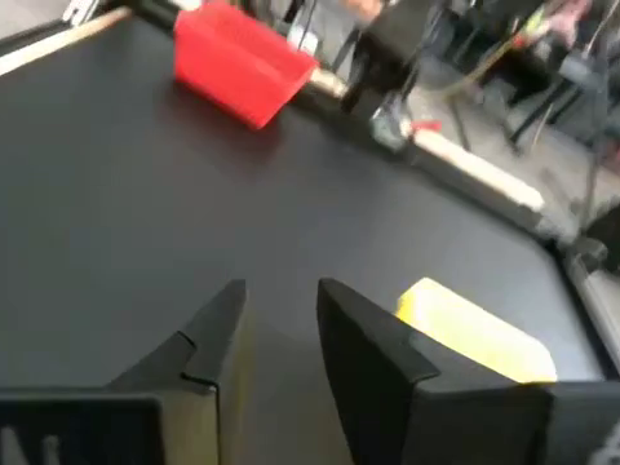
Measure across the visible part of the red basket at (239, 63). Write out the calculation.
Real size ≈ 15.2 cm
Edges: (176, 23), (291, 96)
Size in the image = √((291 - 176)² + (96 - 23)²) = 136 px
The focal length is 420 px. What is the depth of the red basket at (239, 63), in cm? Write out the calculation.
Depth = focal length · real size / size in the image = 420 · 15.2 / 136 = 46.9 cm
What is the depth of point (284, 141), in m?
0.515
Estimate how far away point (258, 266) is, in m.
0.355
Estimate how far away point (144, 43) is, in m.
0.529
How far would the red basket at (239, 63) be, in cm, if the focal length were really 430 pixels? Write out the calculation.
Depth = focal length · real size / size in the image = 430 · 15.2 / 136 = 48.1 cm
